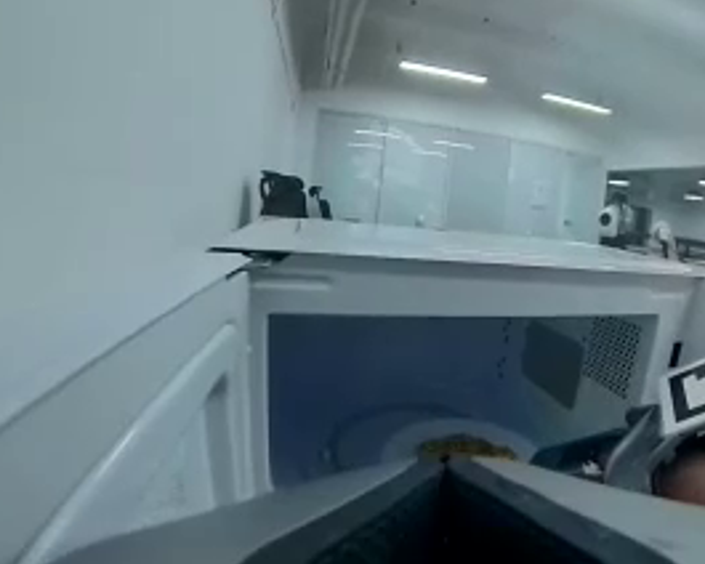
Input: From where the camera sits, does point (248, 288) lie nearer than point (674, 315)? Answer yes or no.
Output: yes
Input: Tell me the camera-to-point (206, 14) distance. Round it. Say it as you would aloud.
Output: one hundred two centimetres
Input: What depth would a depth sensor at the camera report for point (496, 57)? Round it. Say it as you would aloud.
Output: four hundred ninety-four centimetres
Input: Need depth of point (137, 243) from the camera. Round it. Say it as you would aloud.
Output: eighty-two centimetres
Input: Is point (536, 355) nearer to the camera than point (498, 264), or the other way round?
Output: point (498, 264)
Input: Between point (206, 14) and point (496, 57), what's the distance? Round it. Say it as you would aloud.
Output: five hundred twenty centimetres
